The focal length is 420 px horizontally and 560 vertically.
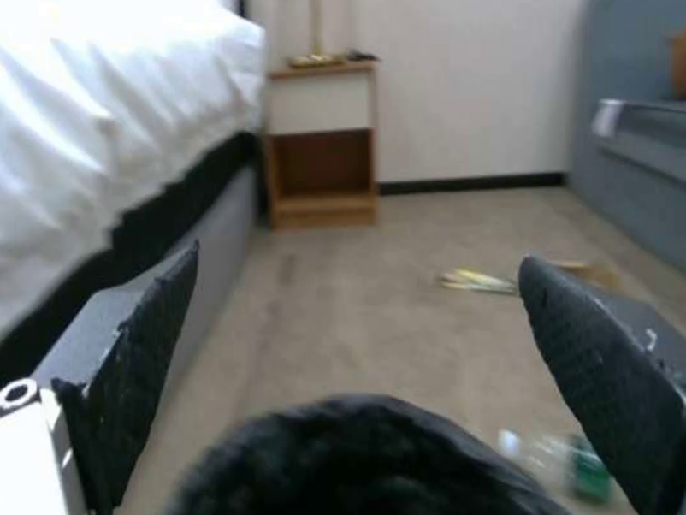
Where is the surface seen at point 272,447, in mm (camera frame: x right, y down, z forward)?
(-56, 113, 328)

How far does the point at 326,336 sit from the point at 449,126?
111.3cm

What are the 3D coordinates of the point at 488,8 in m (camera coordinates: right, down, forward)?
(0.582, -0.747, 1.702)

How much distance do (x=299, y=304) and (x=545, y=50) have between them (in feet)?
4.346

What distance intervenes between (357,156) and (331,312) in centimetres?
80.3

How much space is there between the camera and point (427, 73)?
177.4 centimetres

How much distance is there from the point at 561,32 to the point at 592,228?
2.129 ft

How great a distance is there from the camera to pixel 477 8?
5.590 ft

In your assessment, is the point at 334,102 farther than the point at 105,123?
Yes

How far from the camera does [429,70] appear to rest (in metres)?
1.770

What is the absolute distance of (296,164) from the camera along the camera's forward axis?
5.941 ft

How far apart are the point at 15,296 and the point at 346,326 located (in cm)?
70.8

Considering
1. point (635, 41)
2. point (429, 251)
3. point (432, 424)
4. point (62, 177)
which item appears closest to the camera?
point (432, 424)

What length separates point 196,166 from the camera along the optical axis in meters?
1.042

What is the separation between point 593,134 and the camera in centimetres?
155.1

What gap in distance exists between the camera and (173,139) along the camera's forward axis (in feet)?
2.576

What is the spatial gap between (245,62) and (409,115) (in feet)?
2.765

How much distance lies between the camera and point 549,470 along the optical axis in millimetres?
660

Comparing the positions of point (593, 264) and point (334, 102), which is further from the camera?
point (334, 102)

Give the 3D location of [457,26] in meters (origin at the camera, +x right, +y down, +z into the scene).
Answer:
(0.463, -0.703, 1.723)

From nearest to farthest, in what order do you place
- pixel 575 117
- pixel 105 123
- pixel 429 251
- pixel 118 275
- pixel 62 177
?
pixel 62 177, pixel 105 123, pixel 118 275, pixel 429 251, pixel 575 117

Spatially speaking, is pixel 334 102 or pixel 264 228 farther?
pixel 264 228

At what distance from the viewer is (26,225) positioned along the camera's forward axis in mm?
425
